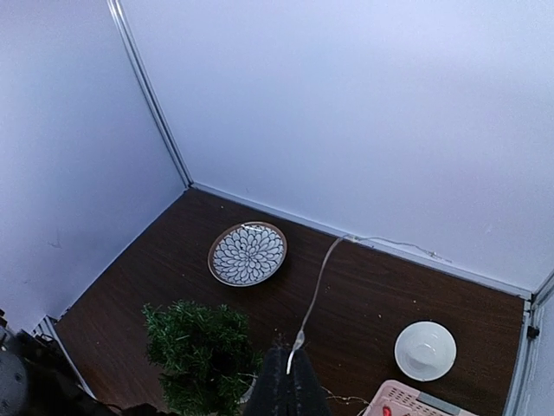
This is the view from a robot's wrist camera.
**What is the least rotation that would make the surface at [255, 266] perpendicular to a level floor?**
88 deg.

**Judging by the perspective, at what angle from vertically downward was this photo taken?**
48 deg.

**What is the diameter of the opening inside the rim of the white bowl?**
0.103 m.

